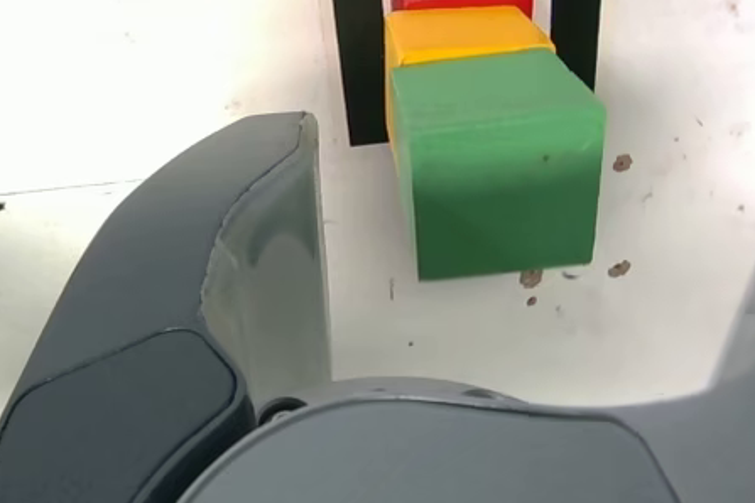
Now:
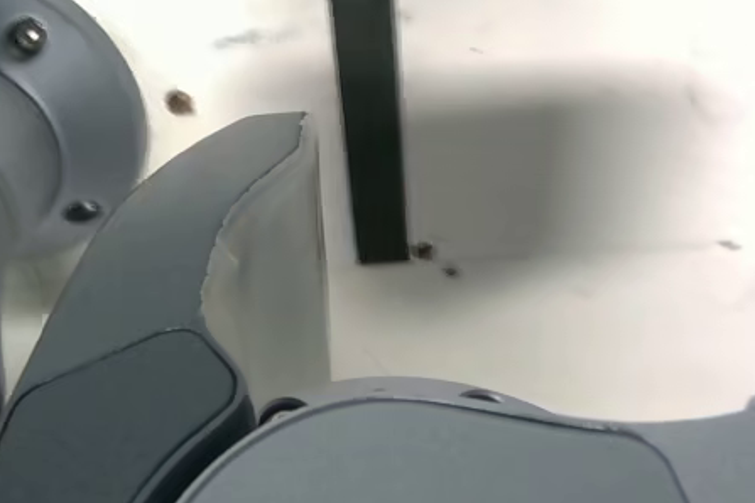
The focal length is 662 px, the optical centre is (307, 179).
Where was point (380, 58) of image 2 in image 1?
out of view
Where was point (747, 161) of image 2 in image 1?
[205, 92]
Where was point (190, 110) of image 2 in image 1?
out of view
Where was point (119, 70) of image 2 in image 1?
out of view
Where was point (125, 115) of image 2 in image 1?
out of view
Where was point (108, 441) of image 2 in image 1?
on the gripper
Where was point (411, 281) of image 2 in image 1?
out of view
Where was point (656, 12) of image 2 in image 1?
out of view
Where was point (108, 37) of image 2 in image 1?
out of view
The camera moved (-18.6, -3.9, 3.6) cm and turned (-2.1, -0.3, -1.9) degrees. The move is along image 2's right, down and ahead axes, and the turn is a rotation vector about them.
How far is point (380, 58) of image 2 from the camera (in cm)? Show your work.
Match in image 1: out of view, so can't triangulate
Depth by eye ≈ 20.7 cm
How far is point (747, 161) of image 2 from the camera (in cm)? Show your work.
Match in image 1: (205, 92)
Lens distortion: small
Corrected for the turn = (205, 92) rotated by (2.1, 0.3, 1.9) degrees = (211, 64)
Shift in x = 211 - 747 = -536 px
Pixels from centre = 211 - 307 = -96 px
Depth = (focal length * move right - pixels from centre * move ahead) / shift = (662 * (-18.6) - (-96) * 3.6) / (-536) = (-12313.2 - (-345.6)) / (-536) = -11967.6 / (-536) = 22.3 cm
